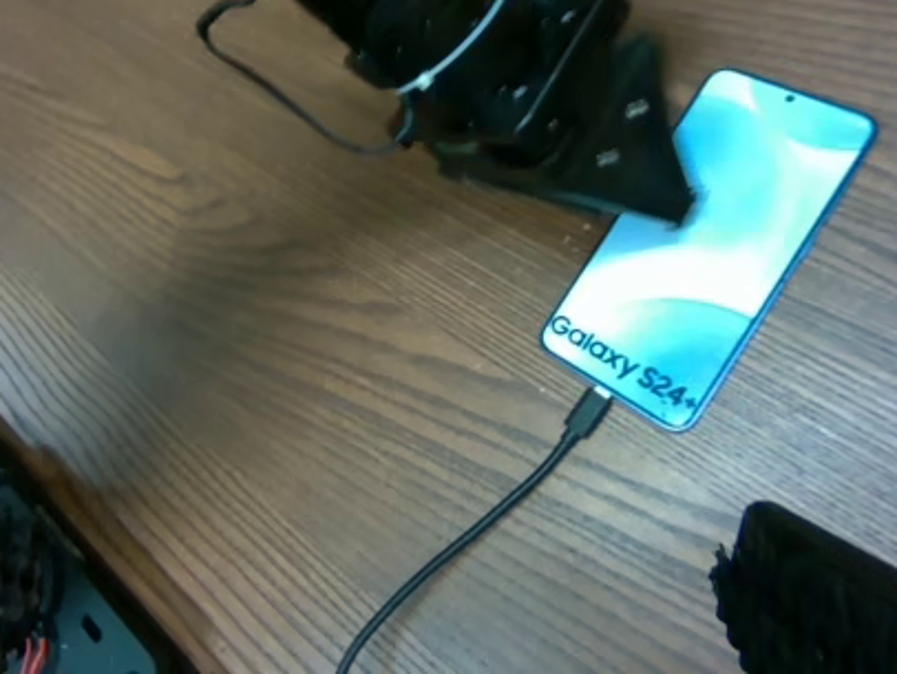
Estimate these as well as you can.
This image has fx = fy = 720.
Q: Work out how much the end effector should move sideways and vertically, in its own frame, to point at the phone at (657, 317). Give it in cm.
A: 11.5 cm right, 7.5 cm down
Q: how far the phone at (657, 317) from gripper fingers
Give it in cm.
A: Approximately 24.6 cm
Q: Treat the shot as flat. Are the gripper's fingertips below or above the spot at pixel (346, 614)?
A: Above
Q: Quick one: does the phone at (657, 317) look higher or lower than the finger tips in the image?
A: Higher
